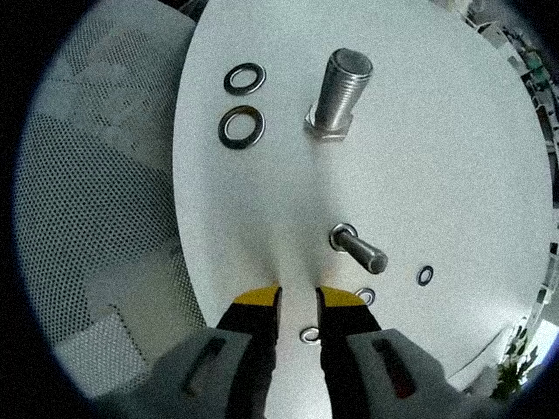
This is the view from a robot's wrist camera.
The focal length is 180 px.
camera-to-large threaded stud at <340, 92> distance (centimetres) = 6.8
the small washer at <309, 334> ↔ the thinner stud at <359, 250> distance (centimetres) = 10.0
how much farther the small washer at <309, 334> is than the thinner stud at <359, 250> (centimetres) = 4.9
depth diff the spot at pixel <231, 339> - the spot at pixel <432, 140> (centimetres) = -6.5
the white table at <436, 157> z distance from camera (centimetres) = 12.0
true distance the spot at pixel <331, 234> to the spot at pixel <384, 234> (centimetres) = 4.1
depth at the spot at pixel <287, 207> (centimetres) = 12.2
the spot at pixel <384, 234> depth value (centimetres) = 12.1
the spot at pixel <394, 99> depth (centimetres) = 11.9
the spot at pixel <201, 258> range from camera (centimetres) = 12.4
